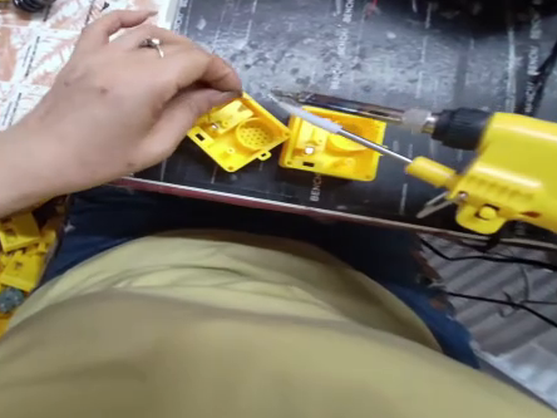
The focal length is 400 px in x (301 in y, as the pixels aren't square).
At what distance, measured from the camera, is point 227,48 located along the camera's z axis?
0.228m

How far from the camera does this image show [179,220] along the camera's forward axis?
18.89 inches

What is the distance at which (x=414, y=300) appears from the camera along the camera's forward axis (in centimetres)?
43.3

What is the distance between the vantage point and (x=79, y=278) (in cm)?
32.2

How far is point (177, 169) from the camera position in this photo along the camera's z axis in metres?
0.235

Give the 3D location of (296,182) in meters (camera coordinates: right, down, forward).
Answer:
(0.009, -0.020, 0.247)

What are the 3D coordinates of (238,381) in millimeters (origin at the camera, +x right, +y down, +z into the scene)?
(-19, 84, 188)

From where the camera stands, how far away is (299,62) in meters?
0.238

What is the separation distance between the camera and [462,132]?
0.163 metres

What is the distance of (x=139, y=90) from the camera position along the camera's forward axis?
0.447 ft

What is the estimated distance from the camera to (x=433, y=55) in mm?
251

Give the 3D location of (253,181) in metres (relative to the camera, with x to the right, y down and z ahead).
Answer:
(-0.014, -0.021, 0.243)
